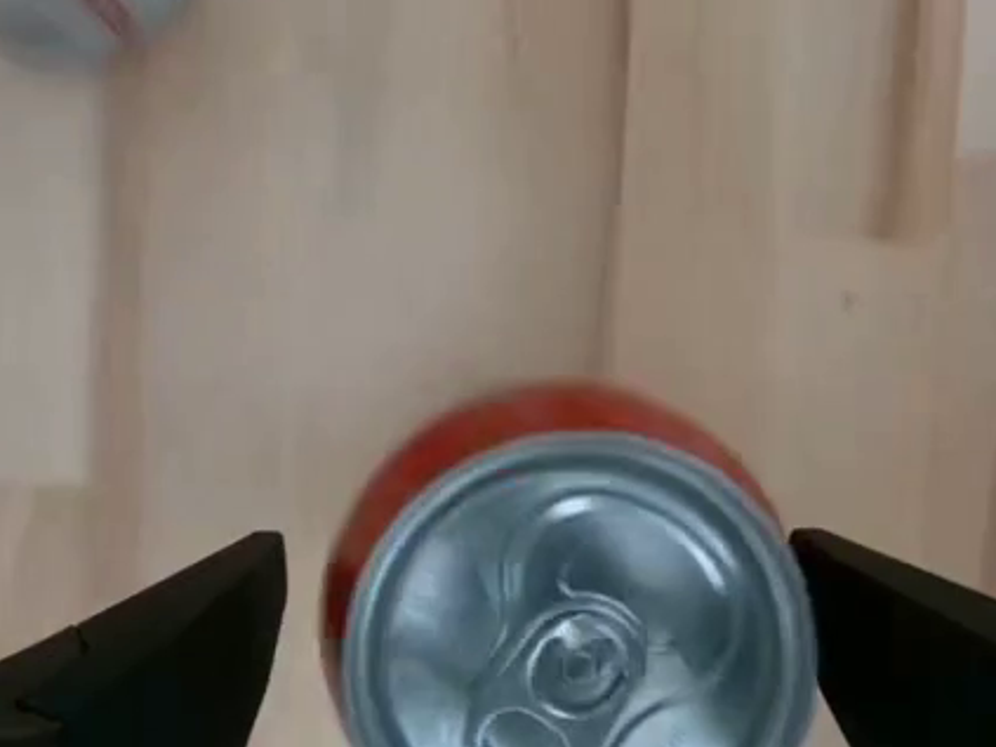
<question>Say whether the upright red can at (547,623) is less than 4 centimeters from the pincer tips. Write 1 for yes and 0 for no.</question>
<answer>1</answer>
